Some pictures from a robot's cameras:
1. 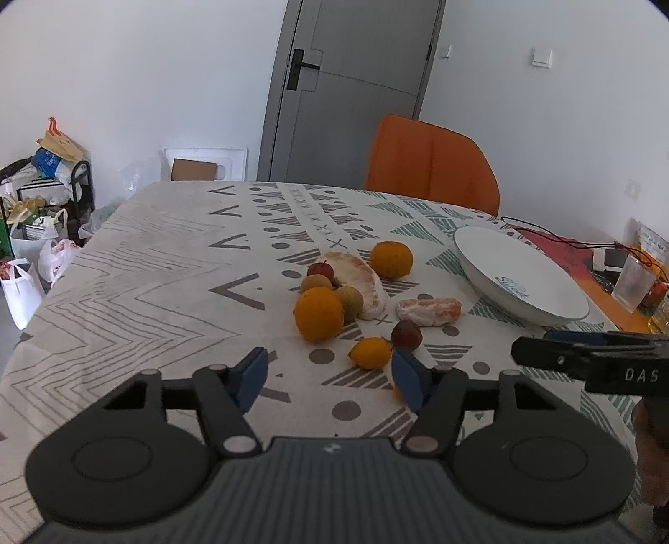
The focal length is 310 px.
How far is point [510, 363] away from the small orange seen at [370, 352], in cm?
~14.0 centimeters.

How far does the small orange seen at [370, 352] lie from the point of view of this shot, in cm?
~20.4 centimeters.

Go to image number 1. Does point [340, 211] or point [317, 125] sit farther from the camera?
Point [317, 125].

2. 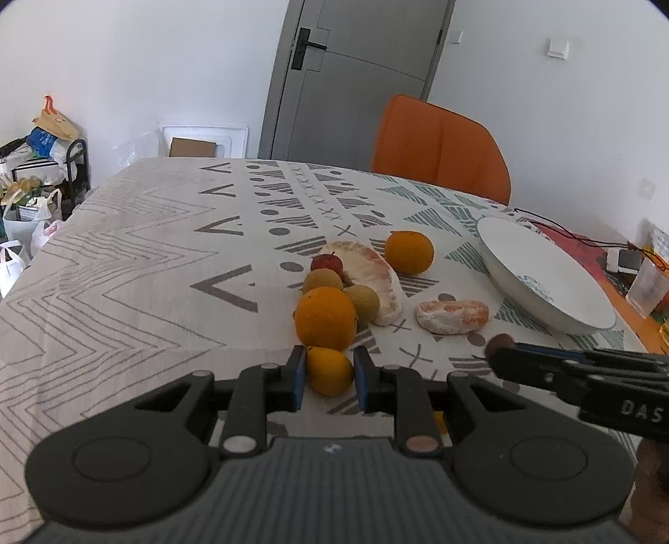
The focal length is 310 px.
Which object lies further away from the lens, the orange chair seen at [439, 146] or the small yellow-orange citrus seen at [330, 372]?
The orange chair.

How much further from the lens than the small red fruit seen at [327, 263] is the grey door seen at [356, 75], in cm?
~116.1 centimeters.

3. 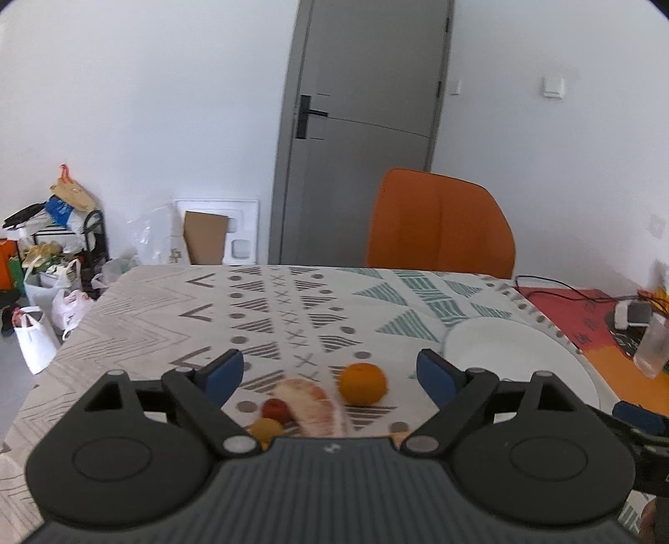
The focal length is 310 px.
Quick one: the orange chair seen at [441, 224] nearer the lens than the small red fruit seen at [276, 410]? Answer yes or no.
No.

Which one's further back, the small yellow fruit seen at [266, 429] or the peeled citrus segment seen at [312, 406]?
The peeled citrus segment.

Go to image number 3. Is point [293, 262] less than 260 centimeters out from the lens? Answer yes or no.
Yes.

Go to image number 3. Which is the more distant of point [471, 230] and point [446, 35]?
Point [446, 35].

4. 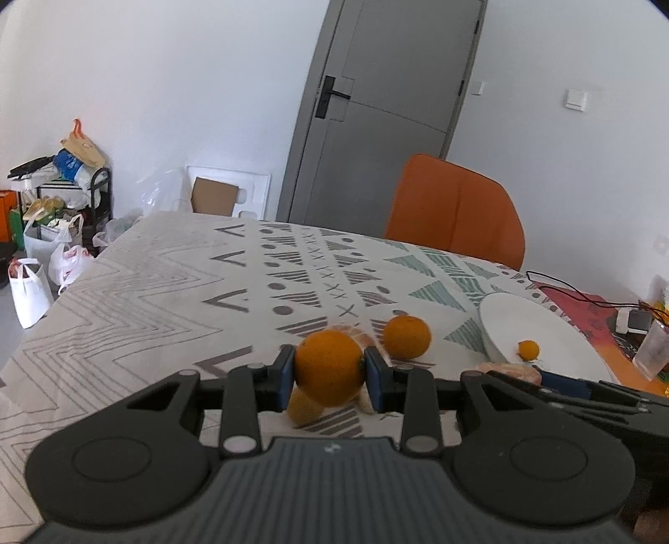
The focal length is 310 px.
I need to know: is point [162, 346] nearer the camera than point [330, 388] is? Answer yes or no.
No.

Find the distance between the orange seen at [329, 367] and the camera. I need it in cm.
~12.6 centimeters.

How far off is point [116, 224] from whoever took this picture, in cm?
~124.4 centimeters.

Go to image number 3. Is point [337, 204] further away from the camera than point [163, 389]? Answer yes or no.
Yes.

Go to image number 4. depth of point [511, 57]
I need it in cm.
~106.4 centimeters.

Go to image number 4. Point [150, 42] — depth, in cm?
~102.8 centimeters.

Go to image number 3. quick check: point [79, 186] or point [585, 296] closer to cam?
Point [585, 296].

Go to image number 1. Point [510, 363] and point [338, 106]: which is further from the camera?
Point [338, 106].

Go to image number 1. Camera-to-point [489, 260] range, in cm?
~38.6 centimeters.

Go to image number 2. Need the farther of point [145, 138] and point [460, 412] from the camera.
Point [145, 138].

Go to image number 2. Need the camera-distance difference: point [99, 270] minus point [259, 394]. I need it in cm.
~9.6 centimeters.

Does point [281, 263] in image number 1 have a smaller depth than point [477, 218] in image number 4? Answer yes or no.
Yes.

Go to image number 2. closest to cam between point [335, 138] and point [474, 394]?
Point [474, 394].

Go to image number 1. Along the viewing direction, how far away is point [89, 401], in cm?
~13.3 centimeters.

